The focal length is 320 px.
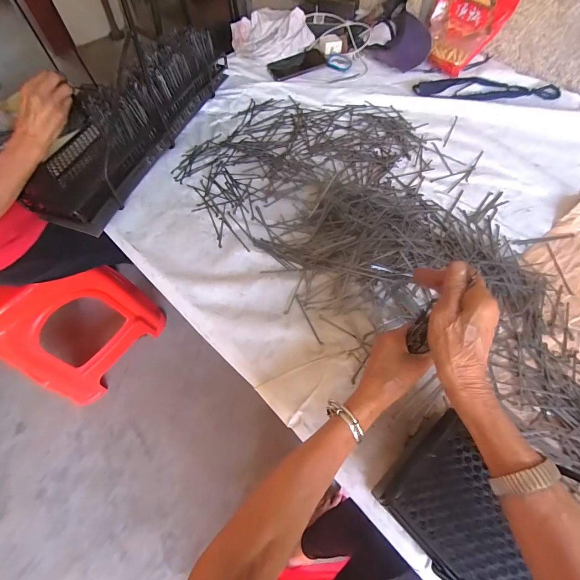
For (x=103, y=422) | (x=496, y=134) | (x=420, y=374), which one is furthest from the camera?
(x=103, y=422)

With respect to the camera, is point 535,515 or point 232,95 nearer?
point 535,515

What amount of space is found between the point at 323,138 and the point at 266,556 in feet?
2.584

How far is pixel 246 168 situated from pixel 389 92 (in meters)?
0.452

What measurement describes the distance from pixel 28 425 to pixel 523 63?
1.845 metres

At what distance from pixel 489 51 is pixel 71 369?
1520mm

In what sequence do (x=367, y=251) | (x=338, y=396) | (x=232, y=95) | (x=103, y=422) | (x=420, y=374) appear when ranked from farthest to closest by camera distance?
1. (x=103, y=422)
2. (x=232, y=95)
3. (x=367, y=251)
4. (x=338, y=396)
5. (x=420, y=374)

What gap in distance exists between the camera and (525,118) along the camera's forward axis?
30.92 inches

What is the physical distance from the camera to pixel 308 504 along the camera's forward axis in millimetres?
345

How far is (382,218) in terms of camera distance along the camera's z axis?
2.093ft

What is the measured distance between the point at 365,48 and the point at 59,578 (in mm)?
1692

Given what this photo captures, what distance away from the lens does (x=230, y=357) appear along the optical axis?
1.702 ft

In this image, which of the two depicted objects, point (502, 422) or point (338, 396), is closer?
point (502, 422)

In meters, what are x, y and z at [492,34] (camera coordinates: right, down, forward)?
(0.548, -0.691, 0.873)

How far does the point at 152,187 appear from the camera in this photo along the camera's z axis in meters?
0.700

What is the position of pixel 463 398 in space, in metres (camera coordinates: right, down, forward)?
(0.162, 0.101, 0.301)

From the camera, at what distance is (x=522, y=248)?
620 millimetres

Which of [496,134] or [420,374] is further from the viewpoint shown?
[496,134]

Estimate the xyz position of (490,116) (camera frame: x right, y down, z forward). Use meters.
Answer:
(0.495, -0.428, 0.797)

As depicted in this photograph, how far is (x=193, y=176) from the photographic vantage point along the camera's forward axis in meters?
0.720

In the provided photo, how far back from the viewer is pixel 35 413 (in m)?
1.121

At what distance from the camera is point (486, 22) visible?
0.865 meters

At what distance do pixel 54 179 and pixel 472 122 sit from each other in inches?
37.16
